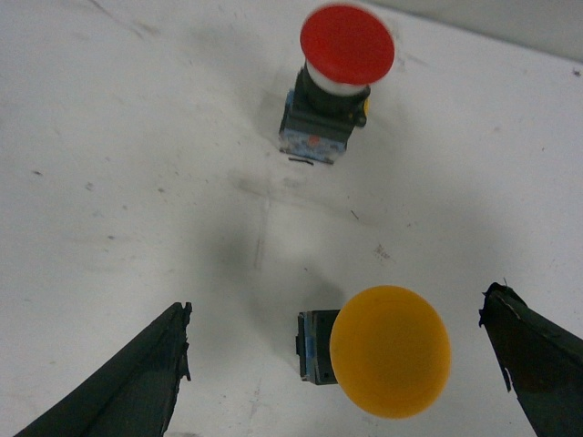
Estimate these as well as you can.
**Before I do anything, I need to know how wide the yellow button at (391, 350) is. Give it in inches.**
~1.5 in

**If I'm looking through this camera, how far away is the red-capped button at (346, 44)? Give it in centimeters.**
~14.3 cm

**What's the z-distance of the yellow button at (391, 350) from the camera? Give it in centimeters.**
~10.7 cm

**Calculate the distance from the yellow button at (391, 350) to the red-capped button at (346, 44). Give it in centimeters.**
~11.5 cm

